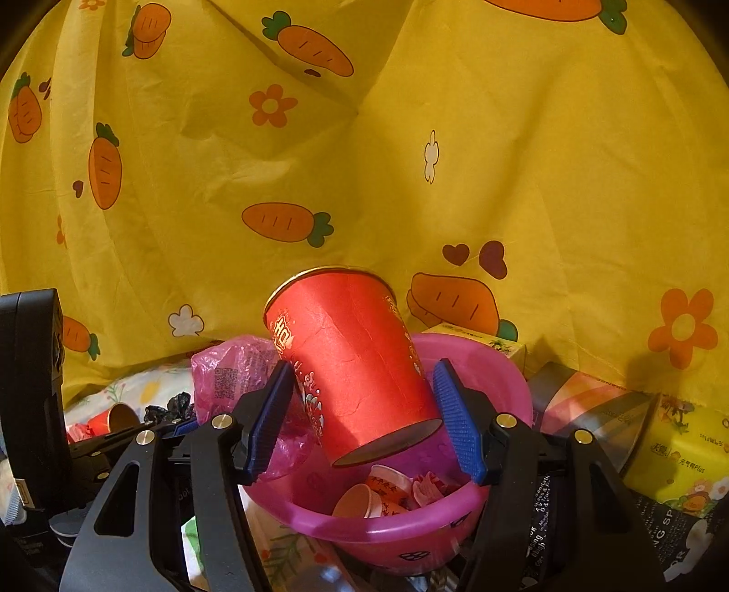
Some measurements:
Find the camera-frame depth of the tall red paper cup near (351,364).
0.104 metres
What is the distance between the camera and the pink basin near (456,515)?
0.104 metres
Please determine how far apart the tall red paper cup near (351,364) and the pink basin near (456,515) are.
0.098 metres
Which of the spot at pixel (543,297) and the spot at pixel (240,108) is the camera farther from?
The spot at pixel (240,108)
